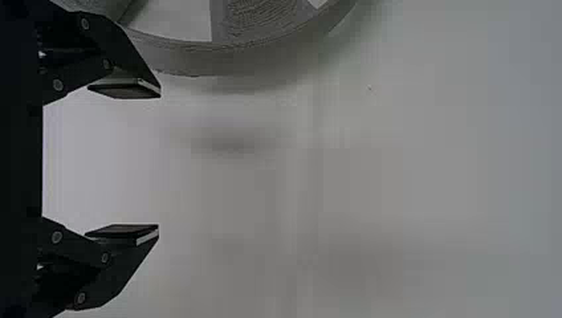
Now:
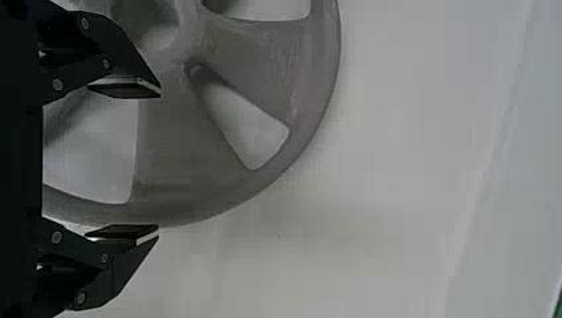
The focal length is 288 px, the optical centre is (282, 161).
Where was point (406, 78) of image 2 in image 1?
out of view
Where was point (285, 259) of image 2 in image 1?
[385, 116]
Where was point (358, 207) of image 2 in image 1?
[450, 50]
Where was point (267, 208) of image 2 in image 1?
[351, 64]
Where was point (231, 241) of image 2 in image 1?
[322, 104]
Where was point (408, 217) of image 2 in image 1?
[512, 55]
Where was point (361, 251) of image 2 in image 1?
[468, 98]
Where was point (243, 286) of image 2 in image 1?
[347, 153]
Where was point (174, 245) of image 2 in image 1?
[265, 116]
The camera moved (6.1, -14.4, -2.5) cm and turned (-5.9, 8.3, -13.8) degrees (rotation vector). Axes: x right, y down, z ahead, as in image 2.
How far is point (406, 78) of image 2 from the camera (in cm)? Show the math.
Same point in image 1: out of view, so can't triangulate
Depth by eye ≈ 30.7 cm
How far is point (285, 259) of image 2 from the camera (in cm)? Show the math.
Same point in image 1: (385, 116)
Lens distortion: small
Corrected for the turn = (385, 116) rotated by (5.9, -8.3, 13.8) degrees = (353, 108)
Parallax in y = 108 - 259 = -151 px
Pixels from centre = 108 - 161 = -53 px
Depth = (focal length * move down - pixels from centre * move ahead) / parallax = (288 * (-14.4) - (-53) * (-2.5)) / (-151) = (-4147.2 - 132.5) / (-151) = -4279.7 / (-151) = 28.3 cm
